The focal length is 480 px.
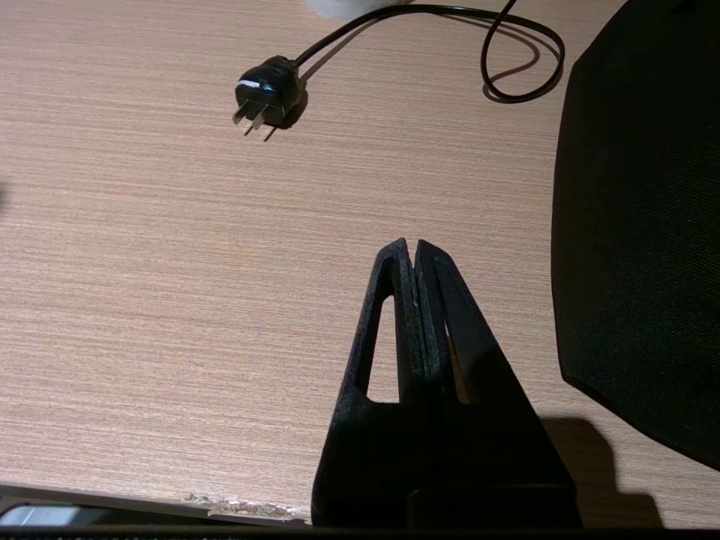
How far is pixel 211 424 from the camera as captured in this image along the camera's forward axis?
0.181m

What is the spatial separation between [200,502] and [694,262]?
176 mm

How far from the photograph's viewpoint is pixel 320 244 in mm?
228

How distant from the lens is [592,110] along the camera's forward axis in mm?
229

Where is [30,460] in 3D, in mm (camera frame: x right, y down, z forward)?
(-117, 68, 174)

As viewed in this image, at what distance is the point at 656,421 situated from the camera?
16.0 cm

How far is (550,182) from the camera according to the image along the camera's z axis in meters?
0.253

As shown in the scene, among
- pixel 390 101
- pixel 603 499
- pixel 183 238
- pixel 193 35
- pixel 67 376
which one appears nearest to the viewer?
pixel 603 499

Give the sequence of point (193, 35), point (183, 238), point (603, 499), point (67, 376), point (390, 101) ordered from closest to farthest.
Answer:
point (603, 499) → point (67, 376) → point (183, 238) → point (390, 101) → point (193, 35)

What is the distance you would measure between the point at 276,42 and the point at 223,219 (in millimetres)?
151

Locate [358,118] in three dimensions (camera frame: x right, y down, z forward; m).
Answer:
(-0.001, -0.087, 0.278)

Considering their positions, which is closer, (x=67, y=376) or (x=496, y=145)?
(x=67, y=376)

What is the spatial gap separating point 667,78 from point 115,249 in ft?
0.787

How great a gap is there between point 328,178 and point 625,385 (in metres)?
0.165

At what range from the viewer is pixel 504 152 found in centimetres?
26.5

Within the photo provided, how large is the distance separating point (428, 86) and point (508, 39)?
0.079 m

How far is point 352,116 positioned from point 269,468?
193 millimetres

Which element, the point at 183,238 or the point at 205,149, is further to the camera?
the point at 205,149

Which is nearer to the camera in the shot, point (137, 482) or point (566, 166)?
point (137, 482)

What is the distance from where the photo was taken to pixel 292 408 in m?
0.185

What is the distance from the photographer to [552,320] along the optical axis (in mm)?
207

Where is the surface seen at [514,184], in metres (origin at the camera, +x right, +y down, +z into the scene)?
(0.081, -0.045, 0.251)

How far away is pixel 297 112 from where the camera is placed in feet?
0.919
